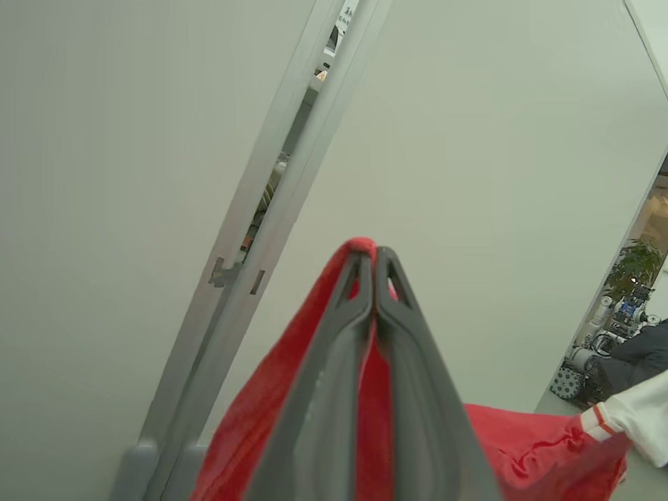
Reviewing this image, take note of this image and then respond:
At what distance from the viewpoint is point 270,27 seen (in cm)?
37.0

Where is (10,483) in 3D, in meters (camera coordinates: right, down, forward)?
(-0.390, 0.282, 0.411)

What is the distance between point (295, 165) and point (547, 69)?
20.08 inches

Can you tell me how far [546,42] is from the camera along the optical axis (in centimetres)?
54.7

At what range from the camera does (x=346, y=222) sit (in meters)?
0.49

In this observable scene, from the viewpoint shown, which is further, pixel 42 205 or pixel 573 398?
pixel 573 398

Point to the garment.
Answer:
[538,445]

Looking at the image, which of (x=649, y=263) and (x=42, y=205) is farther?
(x=649, y=263)

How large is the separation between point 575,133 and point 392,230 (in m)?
0.49

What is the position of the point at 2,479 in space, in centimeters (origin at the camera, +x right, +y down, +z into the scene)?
(-39.5, 27.3, 40.5)

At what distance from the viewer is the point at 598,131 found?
70.4 centimetres

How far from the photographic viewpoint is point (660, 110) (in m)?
0.81

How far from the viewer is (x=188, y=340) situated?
44.9 centimetres

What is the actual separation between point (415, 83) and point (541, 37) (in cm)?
28.6

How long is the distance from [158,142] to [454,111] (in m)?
0.41

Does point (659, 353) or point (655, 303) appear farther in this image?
point (655, 303)

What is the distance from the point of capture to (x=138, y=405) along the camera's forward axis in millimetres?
449

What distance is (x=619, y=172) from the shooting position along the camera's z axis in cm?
80.2
